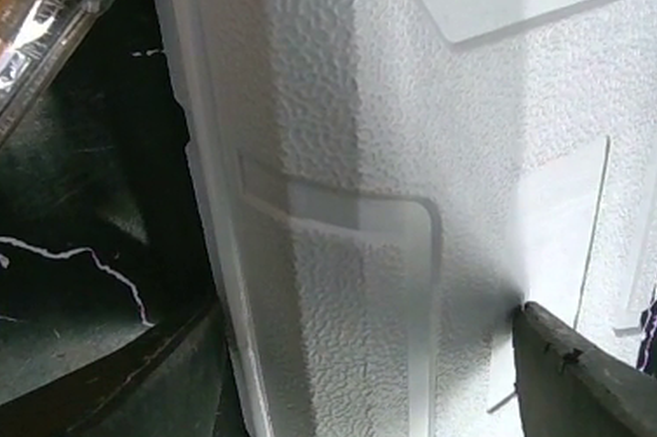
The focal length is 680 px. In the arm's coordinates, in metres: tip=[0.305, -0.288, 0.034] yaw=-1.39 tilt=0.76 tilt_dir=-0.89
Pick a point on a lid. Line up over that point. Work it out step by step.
Lid: pixel (406, 119)
Going straight down, the gripper lands at: (365, 317)
Error right in the picture: about -0.012 m (measured parallel to the ground, though from here the point appears right of the landing spot)
Error up in the picture: about 0.056 m
Picture right, in the arm's axes = (cos(yaw), sin(yaw)) = (cos(-1.39), sin(-1.39)) = (0.180, -0.984)
Picture up, in the arm's axes = (-sin(yaw), cos(yaw)) = (0.984, 0.180)
Move = error right * picture right + error up * picture up = -0.012 * (0.180, -0.984) + 0.056 * (0.984, 0.180) = (0.053, 0.022) m
New position = tip + move = (0.305, -0.288) + (0.053, 0.022) = (0.358, -0.266) m
Distance to move = sqrt(0.053^2 + 0.022^2) = 0.057 m
Lined up to begin with (within 0.02 m)? 0.057 >= 0.02, so no
